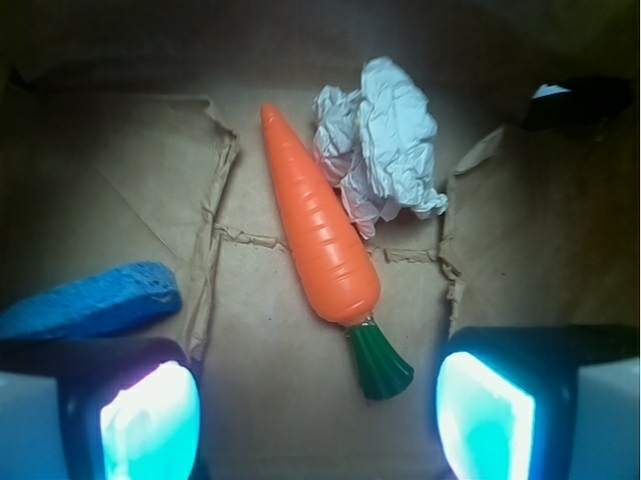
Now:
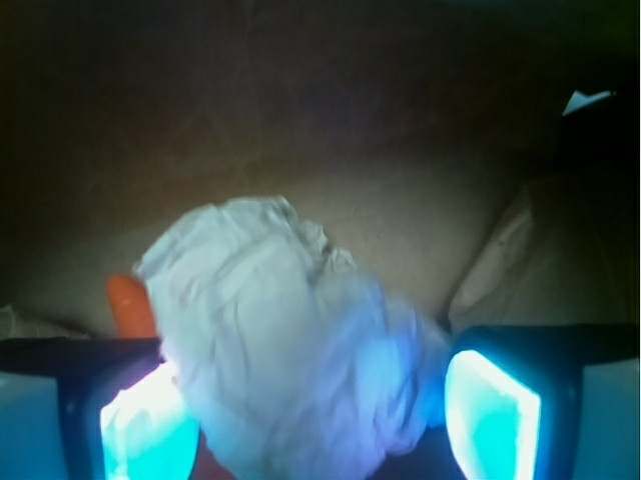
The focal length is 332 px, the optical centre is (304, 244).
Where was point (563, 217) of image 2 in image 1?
[519, 154]
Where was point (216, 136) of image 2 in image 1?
[347, 45]
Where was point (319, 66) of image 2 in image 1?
[417, 25]
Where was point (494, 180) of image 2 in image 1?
[487, 123]
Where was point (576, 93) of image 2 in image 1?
[544, 85]
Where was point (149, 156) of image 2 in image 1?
[304, 43]
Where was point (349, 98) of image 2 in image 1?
[424, 49]
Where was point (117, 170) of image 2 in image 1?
[282, 45]
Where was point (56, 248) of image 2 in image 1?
[219, 82]
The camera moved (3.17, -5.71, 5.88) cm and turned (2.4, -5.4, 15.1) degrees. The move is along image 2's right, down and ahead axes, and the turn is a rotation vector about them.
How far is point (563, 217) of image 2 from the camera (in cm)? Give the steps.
In image 1: (519, 154)
Lens distortion: too large to triangulate
Depth ≈ 8.7 cm
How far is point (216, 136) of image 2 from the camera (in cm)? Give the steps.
In image 1: (347, 45)
Lens distortion: too large to triangulate
Depth ≈ 8.4 cm
